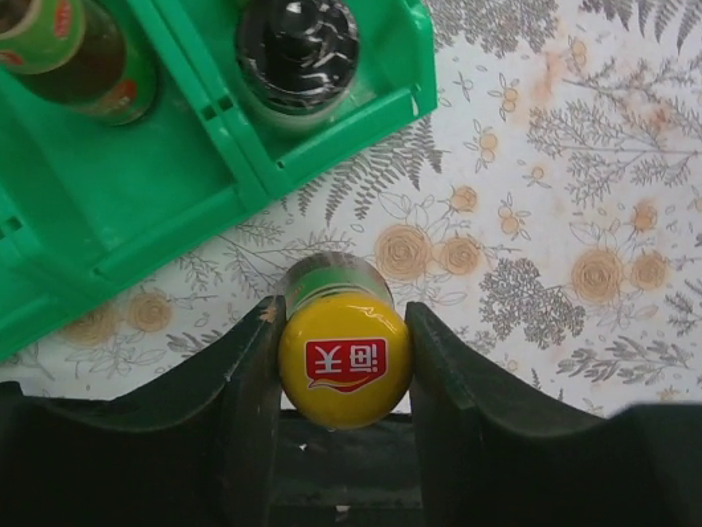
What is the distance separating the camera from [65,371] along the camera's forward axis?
1.119 ft

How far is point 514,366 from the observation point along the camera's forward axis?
1.240 feet

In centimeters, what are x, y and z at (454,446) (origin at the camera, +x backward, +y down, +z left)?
(-7.5, 2.6, -1.5)

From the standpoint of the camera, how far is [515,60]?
0.358 metres

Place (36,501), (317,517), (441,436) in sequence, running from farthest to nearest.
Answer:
(317,517) → (441,436) → (36,501)

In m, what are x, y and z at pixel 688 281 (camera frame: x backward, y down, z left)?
(-0.389, 0.013, -0.254)

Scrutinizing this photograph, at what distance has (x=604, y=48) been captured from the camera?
0.365 meters

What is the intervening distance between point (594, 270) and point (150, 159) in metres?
0.319

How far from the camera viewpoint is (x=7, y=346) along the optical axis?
0.303 m

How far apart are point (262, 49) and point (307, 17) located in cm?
2.4

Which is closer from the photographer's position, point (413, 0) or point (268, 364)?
point (268, 364)

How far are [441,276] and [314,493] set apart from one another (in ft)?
0.582

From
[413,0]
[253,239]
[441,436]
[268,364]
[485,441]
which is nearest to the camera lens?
[485,441]

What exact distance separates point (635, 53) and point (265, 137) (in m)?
0.275

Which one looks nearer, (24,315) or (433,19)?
(24,315)

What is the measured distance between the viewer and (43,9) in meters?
0.176

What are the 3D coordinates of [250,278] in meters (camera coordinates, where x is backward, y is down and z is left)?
(-0.350, 0.010, 0.067)

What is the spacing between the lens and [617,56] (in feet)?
1.204

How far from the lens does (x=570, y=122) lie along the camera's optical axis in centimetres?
36.7

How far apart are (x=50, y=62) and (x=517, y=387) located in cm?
20.9

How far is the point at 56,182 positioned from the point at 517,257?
309 millimetres

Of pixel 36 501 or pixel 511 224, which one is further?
pixel 511 224

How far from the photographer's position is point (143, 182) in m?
0.331
